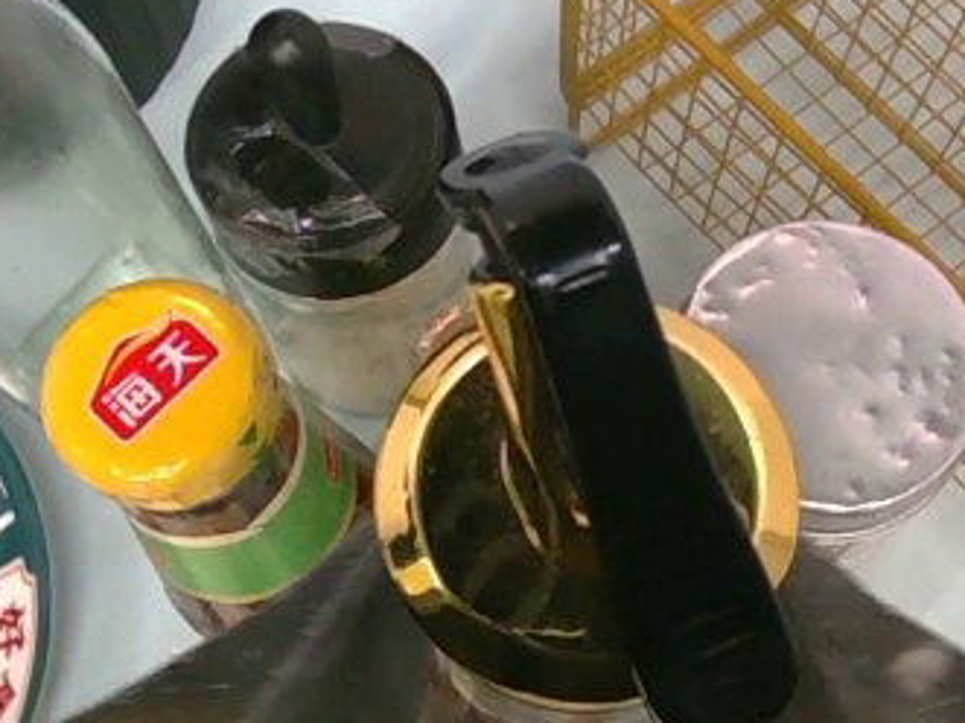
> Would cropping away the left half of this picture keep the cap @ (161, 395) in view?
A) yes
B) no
B
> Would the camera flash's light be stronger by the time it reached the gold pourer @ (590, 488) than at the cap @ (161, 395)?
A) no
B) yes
B
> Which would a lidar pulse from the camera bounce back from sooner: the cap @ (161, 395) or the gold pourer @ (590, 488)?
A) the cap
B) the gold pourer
B
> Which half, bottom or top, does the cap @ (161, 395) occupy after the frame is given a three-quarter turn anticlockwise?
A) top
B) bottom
A
